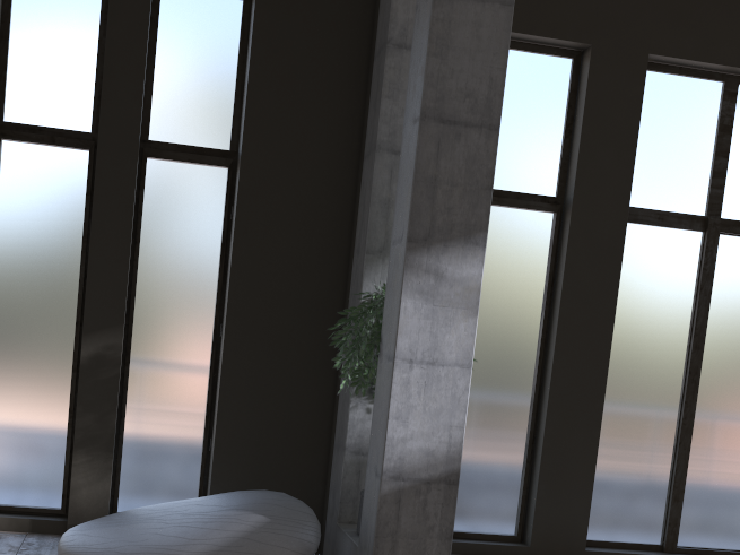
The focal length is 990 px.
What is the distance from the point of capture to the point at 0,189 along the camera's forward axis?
24.5 ft

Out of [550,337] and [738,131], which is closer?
[550,337]

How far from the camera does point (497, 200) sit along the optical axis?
848cm

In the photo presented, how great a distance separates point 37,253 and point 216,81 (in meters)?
1.90

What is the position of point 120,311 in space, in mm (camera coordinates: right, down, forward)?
(-1857, 247, 7307)

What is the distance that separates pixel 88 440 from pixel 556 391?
3.86m

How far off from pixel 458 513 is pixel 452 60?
3.96 meters

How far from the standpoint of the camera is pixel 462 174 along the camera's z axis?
6.17 meters

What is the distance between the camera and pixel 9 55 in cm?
752

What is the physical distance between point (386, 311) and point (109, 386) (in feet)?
7.62

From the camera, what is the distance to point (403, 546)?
19.7 ft

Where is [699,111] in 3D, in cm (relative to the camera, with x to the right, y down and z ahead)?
(280, -138, 898)

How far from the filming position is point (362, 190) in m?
7.55

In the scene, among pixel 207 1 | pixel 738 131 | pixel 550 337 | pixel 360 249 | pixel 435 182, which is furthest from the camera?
pixel 738 131

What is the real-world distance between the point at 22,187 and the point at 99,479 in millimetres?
2287

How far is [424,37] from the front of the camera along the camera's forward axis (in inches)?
246

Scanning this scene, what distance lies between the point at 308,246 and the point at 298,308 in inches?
18.4

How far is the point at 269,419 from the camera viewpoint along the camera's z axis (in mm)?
7528

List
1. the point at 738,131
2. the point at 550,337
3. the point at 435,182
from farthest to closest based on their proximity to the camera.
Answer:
the point at 738,131 → the point at 550,337 → the point at 435,182

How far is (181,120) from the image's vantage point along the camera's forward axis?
7.78 meters

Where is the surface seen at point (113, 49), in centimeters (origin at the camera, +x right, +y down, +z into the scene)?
(-186, -164, 738)

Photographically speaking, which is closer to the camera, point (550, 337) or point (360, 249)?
point (360, 249)

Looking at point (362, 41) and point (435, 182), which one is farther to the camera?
point (362, 41)
